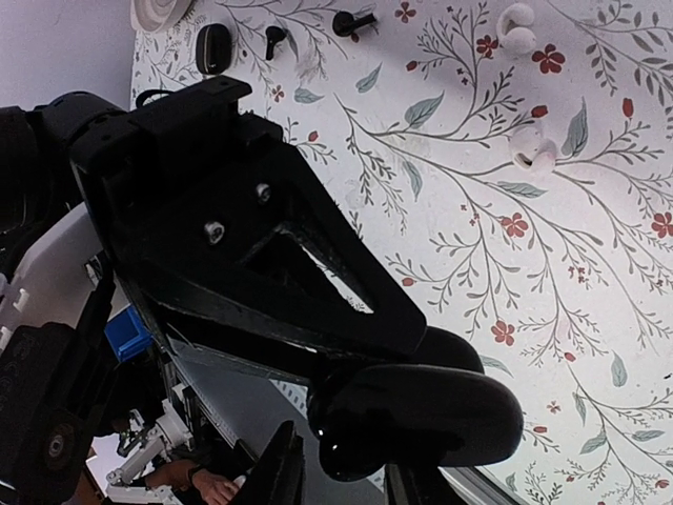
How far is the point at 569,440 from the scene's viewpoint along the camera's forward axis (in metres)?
0.198

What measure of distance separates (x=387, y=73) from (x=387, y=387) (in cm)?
19.9

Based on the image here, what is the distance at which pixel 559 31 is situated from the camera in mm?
136

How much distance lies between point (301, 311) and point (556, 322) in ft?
0.577

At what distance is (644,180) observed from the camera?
0.436ft

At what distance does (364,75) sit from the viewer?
22.3 centimetres

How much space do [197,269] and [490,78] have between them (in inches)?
7.02

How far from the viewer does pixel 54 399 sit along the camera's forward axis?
66 mm

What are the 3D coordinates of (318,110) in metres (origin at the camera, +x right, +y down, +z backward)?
(-0.015, -0.106, -0.259)

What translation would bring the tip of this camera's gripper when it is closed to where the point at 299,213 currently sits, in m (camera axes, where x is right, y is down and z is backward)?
(-0.014, -0.064, -0.023)

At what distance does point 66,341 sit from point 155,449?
1.109 metres

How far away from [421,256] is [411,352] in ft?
0.515

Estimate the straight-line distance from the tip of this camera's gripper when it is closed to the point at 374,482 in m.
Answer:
0.369

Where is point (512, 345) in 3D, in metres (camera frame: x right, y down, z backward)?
(0.116, 0.063, -0.213)

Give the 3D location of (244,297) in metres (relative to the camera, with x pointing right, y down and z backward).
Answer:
(-0.023, 0.012, -0.086)

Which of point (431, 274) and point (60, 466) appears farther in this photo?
point (431, 274)

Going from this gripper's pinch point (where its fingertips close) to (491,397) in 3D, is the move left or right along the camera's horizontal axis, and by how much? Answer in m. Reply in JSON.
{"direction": "right", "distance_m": 0.036}

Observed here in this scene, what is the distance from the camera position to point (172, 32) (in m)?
0.363

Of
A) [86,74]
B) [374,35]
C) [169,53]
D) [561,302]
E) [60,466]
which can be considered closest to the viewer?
[60,466]

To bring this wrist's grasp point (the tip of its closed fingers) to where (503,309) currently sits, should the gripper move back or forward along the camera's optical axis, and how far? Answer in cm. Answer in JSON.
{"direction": "forward", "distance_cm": 11.8}

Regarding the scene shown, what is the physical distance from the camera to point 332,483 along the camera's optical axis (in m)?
0.453

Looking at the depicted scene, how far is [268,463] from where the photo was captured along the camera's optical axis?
0.229 ft

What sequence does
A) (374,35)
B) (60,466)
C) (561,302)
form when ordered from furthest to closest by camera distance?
1. (374,35)
2. (561,302)
3. (60,466)

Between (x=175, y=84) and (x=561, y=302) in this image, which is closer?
(x=561, y=302)

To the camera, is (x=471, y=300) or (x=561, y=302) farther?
(x=471, y=300)

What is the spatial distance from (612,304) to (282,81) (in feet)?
0.942

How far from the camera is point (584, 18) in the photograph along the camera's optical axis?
0.125 m
